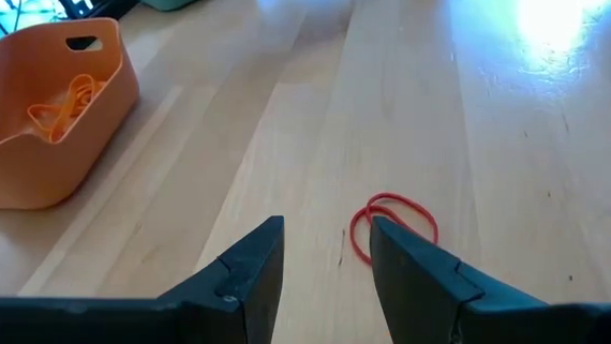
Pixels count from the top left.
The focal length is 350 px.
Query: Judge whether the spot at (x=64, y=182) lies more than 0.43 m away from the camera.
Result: no
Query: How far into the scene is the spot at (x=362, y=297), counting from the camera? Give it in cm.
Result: 15.9 cm
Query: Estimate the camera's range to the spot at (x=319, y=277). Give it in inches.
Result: 6.6 in
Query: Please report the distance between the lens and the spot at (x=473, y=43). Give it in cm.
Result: 28.4 cm
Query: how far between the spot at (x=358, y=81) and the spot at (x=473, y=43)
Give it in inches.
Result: 4.1 in
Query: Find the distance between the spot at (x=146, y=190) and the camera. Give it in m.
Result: 0.220 m
